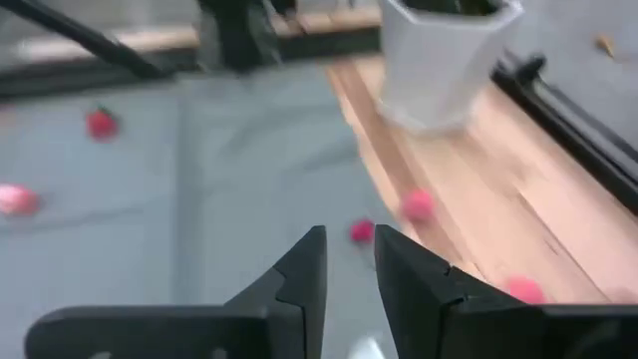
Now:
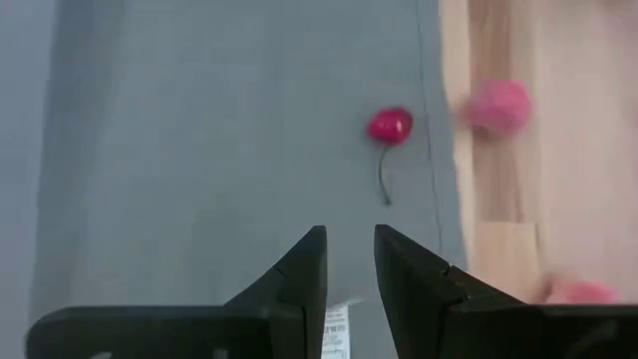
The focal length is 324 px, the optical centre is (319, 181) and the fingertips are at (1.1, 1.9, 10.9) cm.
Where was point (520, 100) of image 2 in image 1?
[430, 199]
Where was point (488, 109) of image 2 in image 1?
[411, 205]
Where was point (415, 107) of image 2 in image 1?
[370, 216]
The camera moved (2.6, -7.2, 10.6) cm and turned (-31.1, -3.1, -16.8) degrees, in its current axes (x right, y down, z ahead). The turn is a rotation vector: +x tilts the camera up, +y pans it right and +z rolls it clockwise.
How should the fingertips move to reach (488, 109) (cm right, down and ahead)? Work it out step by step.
In image 1: (411, 205)
Lens distortion: small
Corrected for the turn = (411, 205) rotated by (31.1, 3.1, 16.8) degrees = (456, 52)
Parallax in y = 52 - 109 = -57 px
Pixels from centre = 52 - 181 = -129 px
Depth = (focal length * move down - pixels from centre * move ahead) / parallax = (324 * (-7.2) - (-129) * 10.6) / (-57) = (-2332.8 - (-1367.4)) / (-57) = -965.4 / (-57) = 16.9 cm
Right of the camera = (x - centre x) * depth / focal length = (488 - 319) * 16.9 / 324 = 8.8 cm
Down from the camera = (y - centre y) * depth / focal length = (109 - 181) * 16.9 / 324 = -3.8 cm
From the fingertips = (right, down, depth) - fingertips = (8.8, -3.8, 16.9) - (1.1, 1.9, 10.9) = (7.7, -5.7, 6.0) cm
Between the fingers? no
